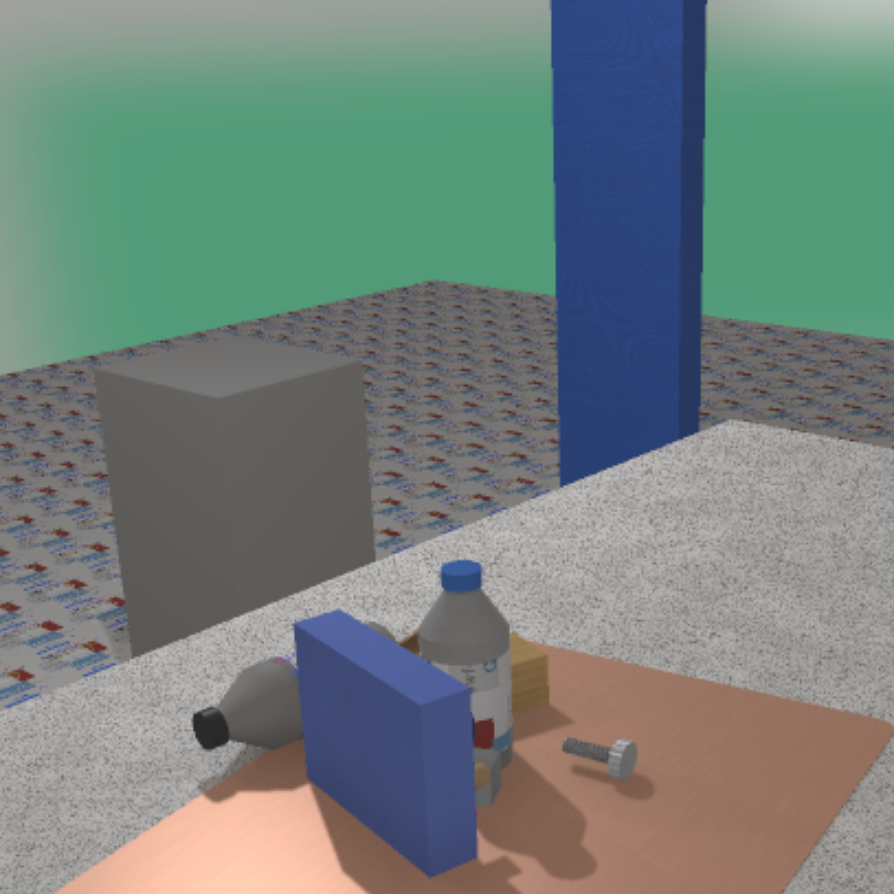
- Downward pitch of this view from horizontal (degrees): 17
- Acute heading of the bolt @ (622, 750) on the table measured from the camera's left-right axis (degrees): 34
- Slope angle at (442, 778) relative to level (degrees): 90
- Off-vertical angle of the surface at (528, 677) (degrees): 0
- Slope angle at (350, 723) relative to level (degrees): 90
